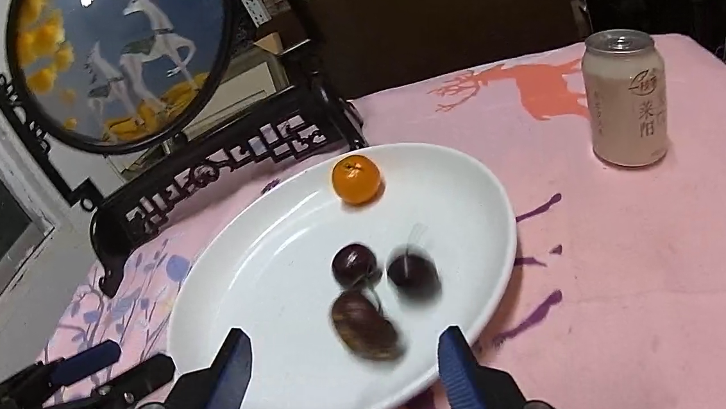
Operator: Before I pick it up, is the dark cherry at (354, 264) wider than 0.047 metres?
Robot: No.
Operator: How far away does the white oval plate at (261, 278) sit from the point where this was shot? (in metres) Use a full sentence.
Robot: Looking through the camera, the white oval plate at (261, 278) is about 0.32 metres away.
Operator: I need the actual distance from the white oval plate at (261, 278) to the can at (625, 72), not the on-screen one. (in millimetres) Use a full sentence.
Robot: distance from the white oval plate at (261, 278) to the can at (625, 72) is roughly 309 millimetres
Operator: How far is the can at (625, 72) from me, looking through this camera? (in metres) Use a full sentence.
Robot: From the lens, the can at (625, 72) is about 0.19 metres away.
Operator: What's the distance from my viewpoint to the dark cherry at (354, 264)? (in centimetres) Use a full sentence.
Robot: Relative to the camera, the dark cherry at (354, 264) sits at a depth of 25 centimetres.
